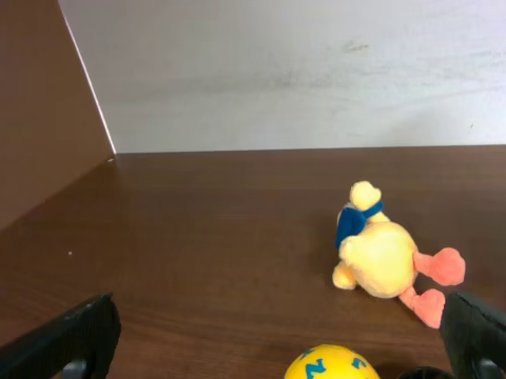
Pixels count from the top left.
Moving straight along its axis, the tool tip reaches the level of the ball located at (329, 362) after 0.064m.
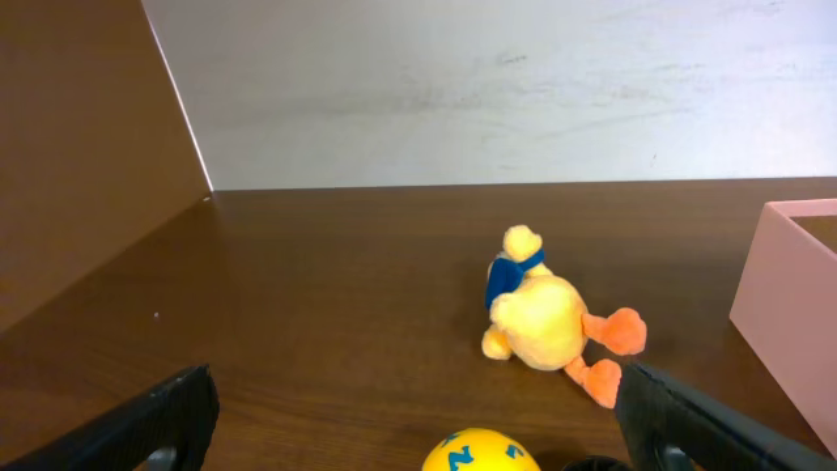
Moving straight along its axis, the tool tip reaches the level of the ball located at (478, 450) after 0.064m.
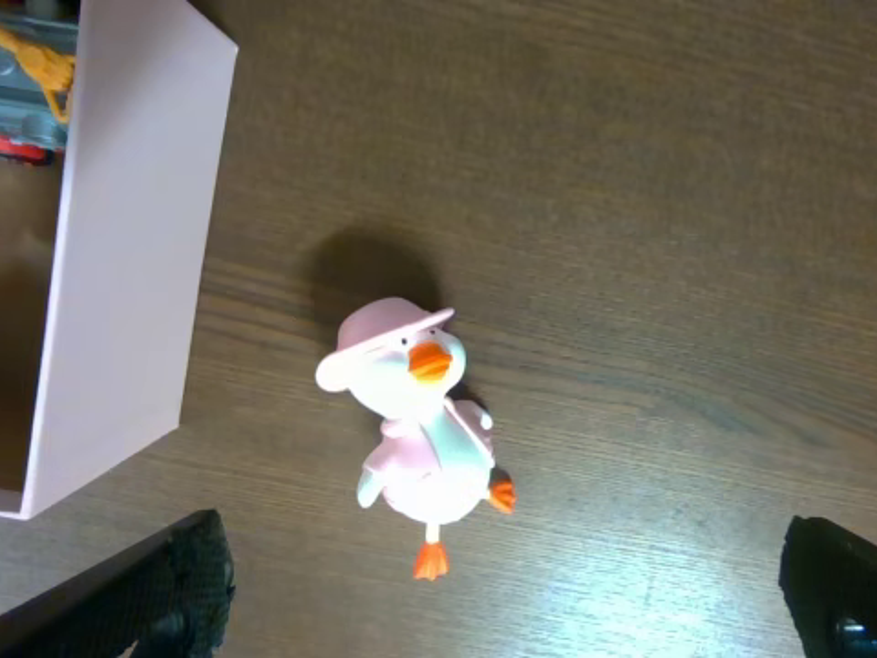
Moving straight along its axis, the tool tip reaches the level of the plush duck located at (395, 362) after 0.146m.
